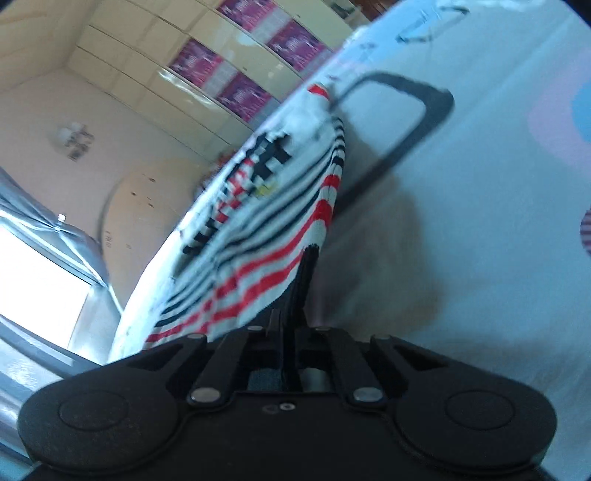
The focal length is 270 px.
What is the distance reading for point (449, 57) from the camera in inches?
7.96

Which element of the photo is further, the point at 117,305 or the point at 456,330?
the point at 117,305

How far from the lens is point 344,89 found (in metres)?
0.373

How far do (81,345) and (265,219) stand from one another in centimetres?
130.1

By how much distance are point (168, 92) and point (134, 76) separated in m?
0.459

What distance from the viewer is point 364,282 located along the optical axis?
0.172m

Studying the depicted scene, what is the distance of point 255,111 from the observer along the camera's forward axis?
252.0cm

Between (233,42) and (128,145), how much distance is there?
1378 millimetres

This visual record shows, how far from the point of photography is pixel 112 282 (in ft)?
4.132

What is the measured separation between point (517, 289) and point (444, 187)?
0.086m

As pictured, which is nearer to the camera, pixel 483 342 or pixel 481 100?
pixel 483 342

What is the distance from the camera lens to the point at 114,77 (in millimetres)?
2021

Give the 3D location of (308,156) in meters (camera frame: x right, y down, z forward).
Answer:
(0.026, -0.122, 0.329)

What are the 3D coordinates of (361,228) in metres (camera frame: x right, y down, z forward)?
(0.054, -0.019, 0.199)

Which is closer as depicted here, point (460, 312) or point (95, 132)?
point (460, 312)

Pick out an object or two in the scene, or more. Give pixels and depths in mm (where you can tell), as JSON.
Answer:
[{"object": "bright window", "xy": [32, 274]}, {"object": "red collar", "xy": [320, 91], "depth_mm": 409}]

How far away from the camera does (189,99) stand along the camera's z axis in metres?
2.344

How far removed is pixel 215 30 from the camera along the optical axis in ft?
6.276
